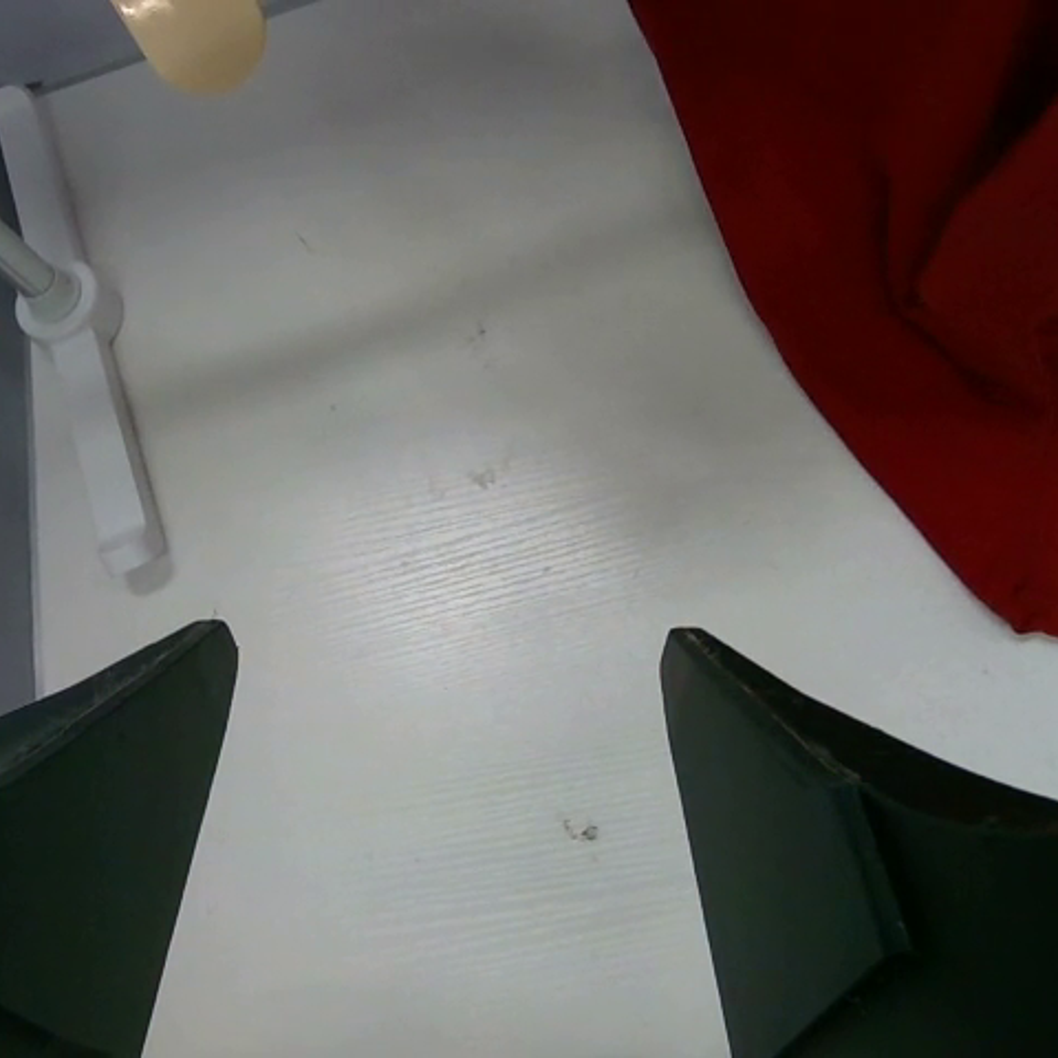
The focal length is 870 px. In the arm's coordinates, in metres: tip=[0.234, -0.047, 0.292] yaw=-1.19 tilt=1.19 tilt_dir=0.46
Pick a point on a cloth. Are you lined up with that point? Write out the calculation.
Cloth: pixel (920, 170)
Going straight down, the gripper lands at: (574, 748)
Gap right in the image ≈ 0.168 m
Gap up in the image ≈ 0.246 m
Image right, in the arm's axes = (cos(yaw), sin(yaw)) = (cos(-1.19), sin(-1.19)) = (0.372, -0.928)
Image up, in the arm's axes = (-sin(yaw), cos(yaw)) = (0.928, 0.372)
Move = gap right × image right + gap up × image up = 0.168 × (0.372, -0.928) + 0.246 × (0.928, 0.372) = (0.291, -0.064) m
Target = tip + move = (0.234, -0.047) + (0.291, -0.064) = (0.525, -0.111) m
Length of the move = √(0.291² + (-0.064)²) = 0.298 m
Lined up (within 0.02 m)? 0.298 ≥ 0.02, so no
